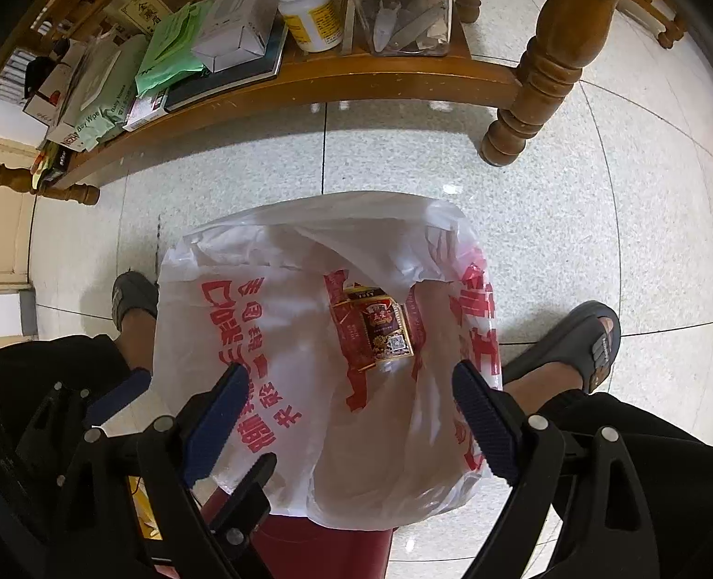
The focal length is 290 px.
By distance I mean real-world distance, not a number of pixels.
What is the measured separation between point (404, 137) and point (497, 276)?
23.9cm

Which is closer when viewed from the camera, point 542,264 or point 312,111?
point 542,264

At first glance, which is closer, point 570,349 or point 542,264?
point 570,349

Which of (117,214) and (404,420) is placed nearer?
(404,420)

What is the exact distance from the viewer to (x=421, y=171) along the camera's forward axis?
14.56 inches

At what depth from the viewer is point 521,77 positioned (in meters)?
0.175

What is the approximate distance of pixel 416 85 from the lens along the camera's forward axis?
215 millimetres

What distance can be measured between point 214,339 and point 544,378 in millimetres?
345

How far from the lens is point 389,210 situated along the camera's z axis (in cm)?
14.8

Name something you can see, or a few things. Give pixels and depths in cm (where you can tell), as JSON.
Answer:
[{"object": "low wooden shelf", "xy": [307, 80], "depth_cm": 21.6}, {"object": "turned wooden leg", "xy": [529, 94], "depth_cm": 18.3}, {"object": "red cigarette box", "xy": [348, 331], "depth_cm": 35.4}, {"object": "yellow playing-card packet", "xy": [390, 331], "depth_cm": 34.4}, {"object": "dark red bin", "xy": [321, 553]}]

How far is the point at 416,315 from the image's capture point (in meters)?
0.333

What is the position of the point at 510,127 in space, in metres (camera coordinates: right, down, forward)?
(0.174, -0.182, 0.250)

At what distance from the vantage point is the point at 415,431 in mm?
237

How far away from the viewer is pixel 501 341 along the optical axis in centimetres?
35.8

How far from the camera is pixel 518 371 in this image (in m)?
0.324

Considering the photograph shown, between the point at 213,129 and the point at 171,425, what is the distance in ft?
1.757

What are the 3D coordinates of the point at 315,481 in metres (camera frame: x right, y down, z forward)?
(-0.032, 0.151, 0.186)

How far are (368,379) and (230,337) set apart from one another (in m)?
0.182
